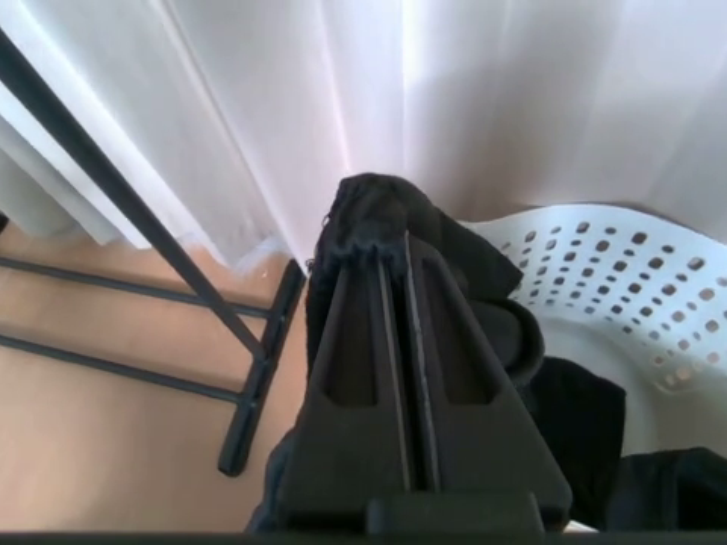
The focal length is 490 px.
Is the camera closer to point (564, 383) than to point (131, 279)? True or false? True
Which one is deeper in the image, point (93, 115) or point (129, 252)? I'd go with point (129, 252).
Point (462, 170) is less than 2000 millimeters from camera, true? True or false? True
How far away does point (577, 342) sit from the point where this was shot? About 832 millimeters from the camera.
